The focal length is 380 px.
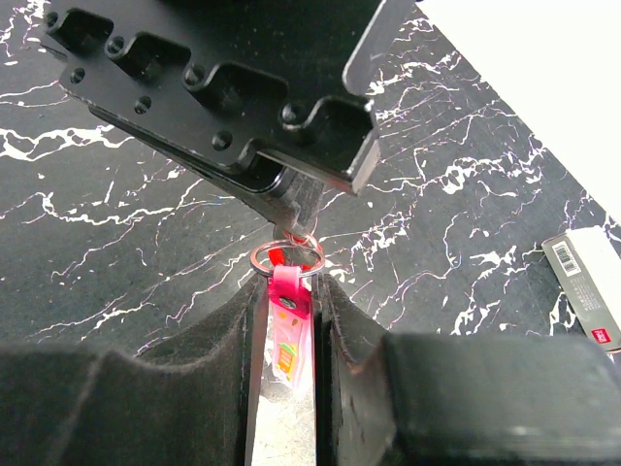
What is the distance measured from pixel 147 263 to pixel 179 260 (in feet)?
0.07

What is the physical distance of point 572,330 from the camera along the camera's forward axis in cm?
35.4

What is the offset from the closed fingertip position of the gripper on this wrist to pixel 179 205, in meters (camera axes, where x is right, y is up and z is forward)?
(-0.086, 0.039, 0.122)

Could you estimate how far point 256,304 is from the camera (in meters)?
0.12

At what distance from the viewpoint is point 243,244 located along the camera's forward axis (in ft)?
0.90

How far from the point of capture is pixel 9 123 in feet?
0.83

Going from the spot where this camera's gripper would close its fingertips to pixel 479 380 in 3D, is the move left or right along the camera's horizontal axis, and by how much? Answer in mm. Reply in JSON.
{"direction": "right", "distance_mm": 22}

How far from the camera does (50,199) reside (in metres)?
0.24

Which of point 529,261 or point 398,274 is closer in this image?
point 398,274

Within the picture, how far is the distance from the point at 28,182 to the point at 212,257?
12.6 centimetres

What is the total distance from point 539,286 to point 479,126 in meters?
0.19

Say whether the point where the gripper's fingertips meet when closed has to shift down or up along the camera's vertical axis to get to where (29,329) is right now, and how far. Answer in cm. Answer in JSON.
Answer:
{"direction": "down", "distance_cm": 3.5}

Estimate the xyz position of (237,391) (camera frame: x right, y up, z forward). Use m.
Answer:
(-0.017, -0.035, 0.085)

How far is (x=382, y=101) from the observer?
0.40 meters

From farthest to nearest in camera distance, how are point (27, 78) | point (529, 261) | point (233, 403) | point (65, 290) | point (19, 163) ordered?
point (529, 261) > point (27, 78) > point (19, 163) > point (65, 290) > point (233, 403)

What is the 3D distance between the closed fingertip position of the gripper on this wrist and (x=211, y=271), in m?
0.12

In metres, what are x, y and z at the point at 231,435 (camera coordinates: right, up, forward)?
(-0.017, -0.041, 0.079)

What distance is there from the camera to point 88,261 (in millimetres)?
235

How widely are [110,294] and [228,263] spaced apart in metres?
0.08

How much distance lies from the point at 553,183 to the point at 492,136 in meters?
0.09

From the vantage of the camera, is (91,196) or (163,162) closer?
(91,196)

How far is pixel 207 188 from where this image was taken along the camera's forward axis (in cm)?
28.4

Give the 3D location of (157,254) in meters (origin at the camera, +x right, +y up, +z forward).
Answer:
(-0.101, -0.012, 0.251)

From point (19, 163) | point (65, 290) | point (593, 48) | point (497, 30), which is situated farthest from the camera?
point (497, 30)

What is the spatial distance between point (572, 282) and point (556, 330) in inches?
2.07

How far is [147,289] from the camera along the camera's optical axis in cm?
24.0

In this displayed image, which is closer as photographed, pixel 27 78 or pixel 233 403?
pixel 233 403
